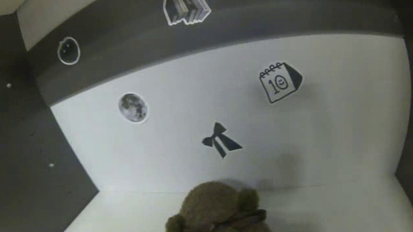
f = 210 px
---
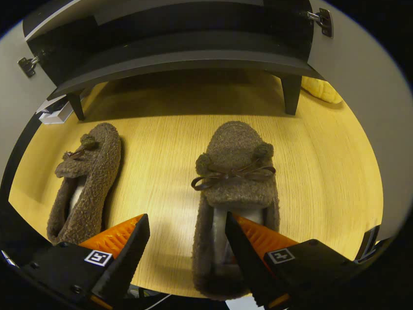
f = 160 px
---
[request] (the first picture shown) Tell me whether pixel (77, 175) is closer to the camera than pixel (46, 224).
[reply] no
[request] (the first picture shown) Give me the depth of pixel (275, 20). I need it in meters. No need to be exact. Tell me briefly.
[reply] Around 0.17m.
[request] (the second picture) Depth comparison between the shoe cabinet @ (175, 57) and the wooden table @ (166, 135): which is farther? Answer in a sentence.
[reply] The wooden table is the farther one.
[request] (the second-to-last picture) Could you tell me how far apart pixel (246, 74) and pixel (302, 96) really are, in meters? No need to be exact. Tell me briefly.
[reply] Roughly 0.06m.
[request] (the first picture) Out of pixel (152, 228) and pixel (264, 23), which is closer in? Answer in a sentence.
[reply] Pixel (264, 23) is in front.
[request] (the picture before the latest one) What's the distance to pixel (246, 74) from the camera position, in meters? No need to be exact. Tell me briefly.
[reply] Looks like 0.20m.
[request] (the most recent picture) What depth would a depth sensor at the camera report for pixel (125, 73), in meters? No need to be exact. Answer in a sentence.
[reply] I'd say 0.17m.
